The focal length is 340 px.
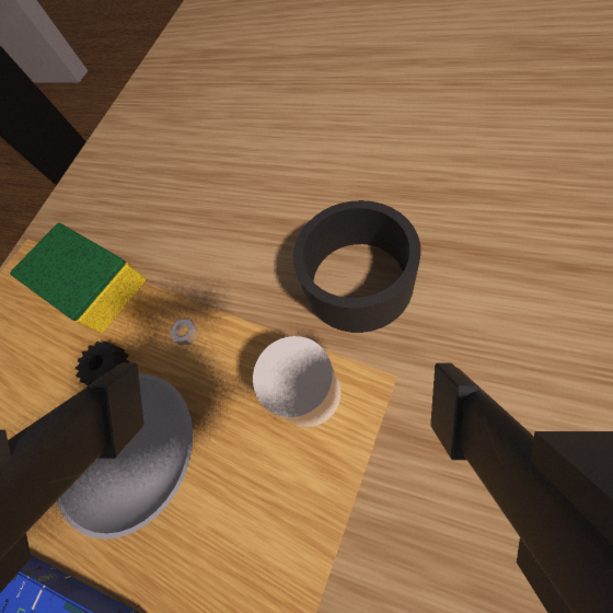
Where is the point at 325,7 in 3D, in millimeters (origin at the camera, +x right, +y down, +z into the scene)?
(26, -412, 474)

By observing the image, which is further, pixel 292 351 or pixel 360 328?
pixel 360 328

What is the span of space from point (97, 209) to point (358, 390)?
0.347 m

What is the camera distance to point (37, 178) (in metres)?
1.910

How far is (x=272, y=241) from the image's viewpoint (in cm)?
32.5

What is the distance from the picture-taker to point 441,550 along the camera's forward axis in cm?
20.7

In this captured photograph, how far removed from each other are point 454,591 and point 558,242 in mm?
255

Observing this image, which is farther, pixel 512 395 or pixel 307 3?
pixel 307 3

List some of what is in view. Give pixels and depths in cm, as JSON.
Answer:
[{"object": "sponge", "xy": [79, 277], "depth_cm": 29.8}, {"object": "gear", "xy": [95, 360], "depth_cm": 29.0}, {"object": "bowl", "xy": [136, 471], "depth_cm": 25.3}, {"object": "nut", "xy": [181, 327], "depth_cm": 29.7}, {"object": "cylinder", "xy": [297, 381], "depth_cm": 20.6}]

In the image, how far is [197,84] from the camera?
45.2 centimetres

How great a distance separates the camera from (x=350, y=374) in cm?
25.9

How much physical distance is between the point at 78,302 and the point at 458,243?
32.1cm

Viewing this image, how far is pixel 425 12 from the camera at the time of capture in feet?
1.408

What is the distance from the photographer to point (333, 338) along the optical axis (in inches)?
10.78

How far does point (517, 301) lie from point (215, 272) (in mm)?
254

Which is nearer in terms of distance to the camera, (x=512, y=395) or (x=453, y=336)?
(x=512, y=395)

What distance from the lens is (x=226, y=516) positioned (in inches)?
9.22

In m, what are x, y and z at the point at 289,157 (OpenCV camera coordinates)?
(-0.018, -0.159, 0.367)
